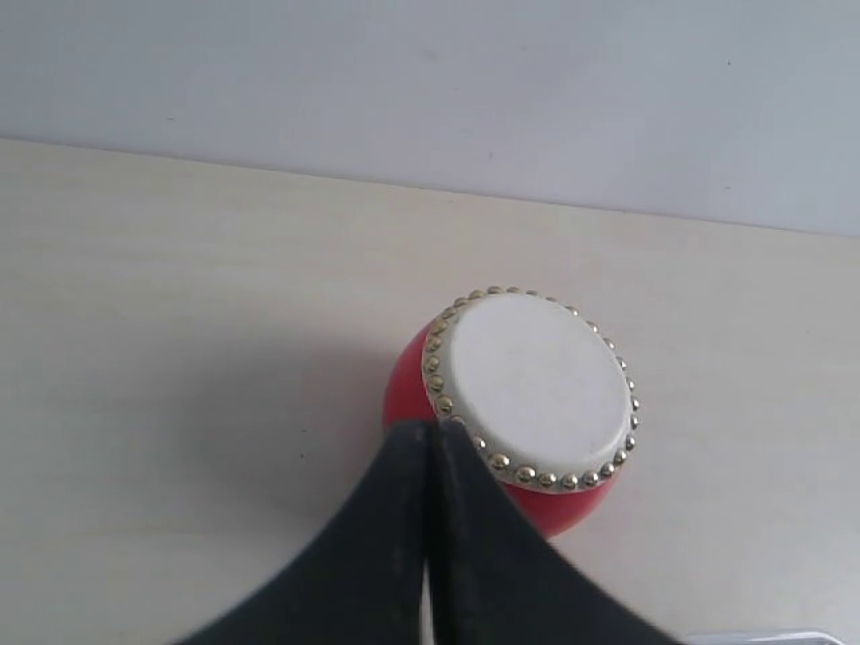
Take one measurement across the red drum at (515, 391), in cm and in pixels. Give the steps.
Actual size ≈ 12.6 cm
Endpoints: (423, 329), (622, 464)
Size in pixels = √((622 - 423)² + (464 - 329)²) = 240 px
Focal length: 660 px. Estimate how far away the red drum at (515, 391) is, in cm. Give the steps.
Distance = focal length × actual size / size in pixels = 660 × 12.6 / 240 = 34.6 cm
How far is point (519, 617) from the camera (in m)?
0.062
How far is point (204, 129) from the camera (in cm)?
51.3
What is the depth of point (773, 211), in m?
0.700
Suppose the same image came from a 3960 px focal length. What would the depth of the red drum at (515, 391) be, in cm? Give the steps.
Distance = focal length × actual size / size in pixels = 3960 × 12.6 / 240 = 207.9 cm
